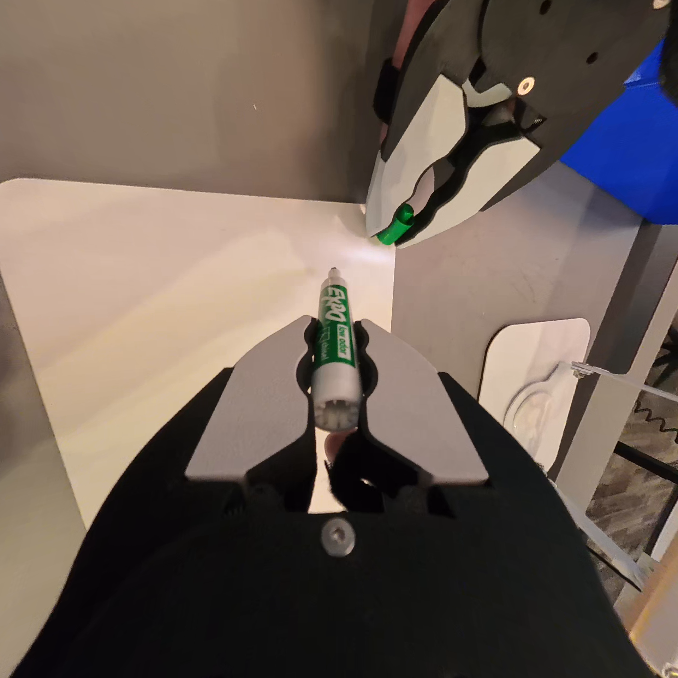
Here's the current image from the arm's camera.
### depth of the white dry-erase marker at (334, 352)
The depth is 103 millimeters.

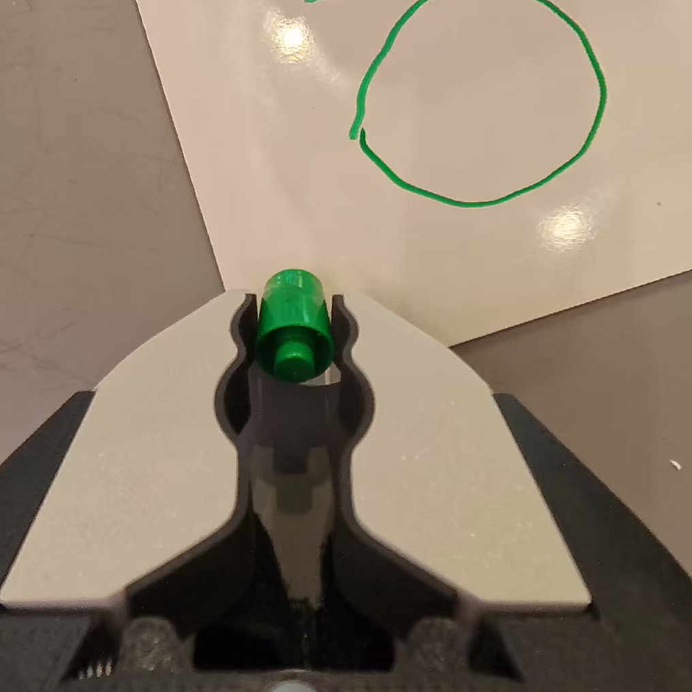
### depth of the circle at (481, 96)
The depth is 165 millimeters.

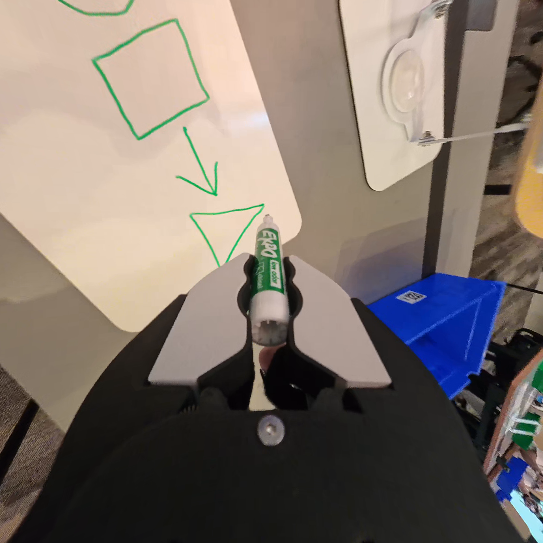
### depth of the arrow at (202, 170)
The depth is 214 millimeters.

